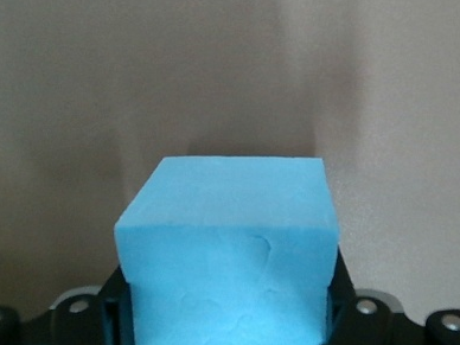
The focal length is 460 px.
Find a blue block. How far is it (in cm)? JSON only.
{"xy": [228, 238], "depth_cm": 12.0}
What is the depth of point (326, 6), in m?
0.174
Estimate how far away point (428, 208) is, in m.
0.192
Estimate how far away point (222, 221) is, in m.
0.122
